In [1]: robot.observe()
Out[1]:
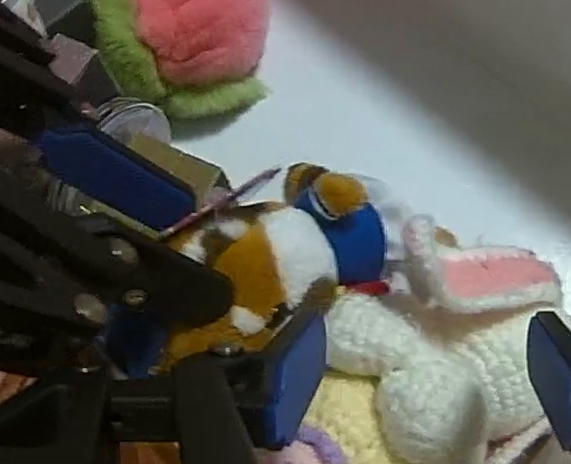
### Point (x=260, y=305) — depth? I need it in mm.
Approximately 191 millimeters.

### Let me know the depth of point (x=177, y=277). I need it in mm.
Approximately 163 millimeters.

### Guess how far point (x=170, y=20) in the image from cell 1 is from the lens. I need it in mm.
Approximately 275 millimeters.

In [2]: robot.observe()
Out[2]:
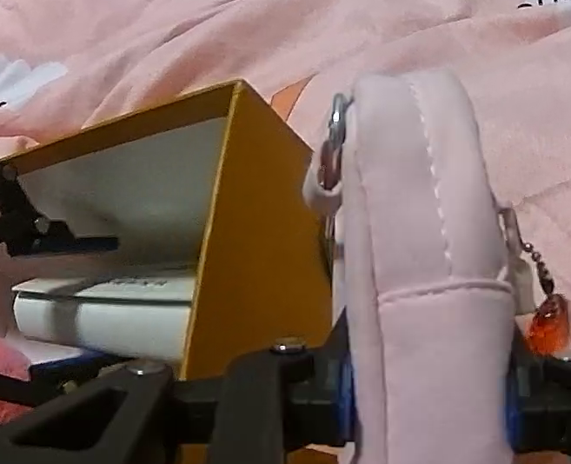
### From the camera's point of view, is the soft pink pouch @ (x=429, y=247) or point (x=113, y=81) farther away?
Point (x=113, y=81).

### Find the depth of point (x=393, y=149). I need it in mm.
Approximately 115 millimeters.

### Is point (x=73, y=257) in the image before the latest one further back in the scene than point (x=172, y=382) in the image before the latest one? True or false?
True.

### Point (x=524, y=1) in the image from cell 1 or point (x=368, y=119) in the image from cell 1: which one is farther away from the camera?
Point (x=368, y=119) in the image from cell 1.

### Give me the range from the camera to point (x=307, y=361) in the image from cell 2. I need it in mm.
Approximately 105 millimeters.

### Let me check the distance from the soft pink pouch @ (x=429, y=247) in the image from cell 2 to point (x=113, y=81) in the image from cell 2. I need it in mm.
Approximately 447 millimeters.

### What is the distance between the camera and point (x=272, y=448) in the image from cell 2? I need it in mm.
Approximately 74 millimeters.

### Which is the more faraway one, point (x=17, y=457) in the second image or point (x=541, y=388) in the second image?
Point (x=541, y=388) in the second image.

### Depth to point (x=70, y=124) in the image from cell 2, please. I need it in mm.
Approximately 512 millimeters.

